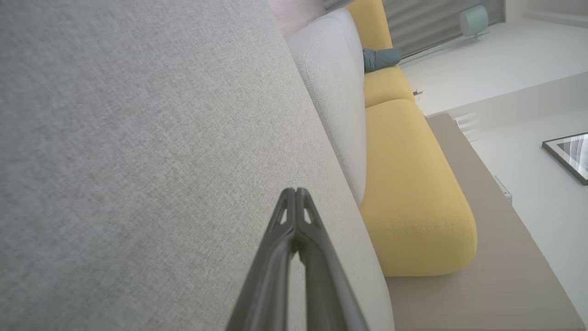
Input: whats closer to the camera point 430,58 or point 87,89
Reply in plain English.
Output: Point 87,89 is in front.
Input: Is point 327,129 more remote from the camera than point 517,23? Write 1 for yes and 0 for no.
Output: 0
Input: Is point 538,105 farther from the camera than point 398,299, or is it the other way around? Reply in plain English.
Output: The farther one is point 538,105.
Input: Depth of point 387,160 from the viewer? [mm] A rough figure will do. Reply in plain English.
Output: Somewhere near 1028 millimeters.
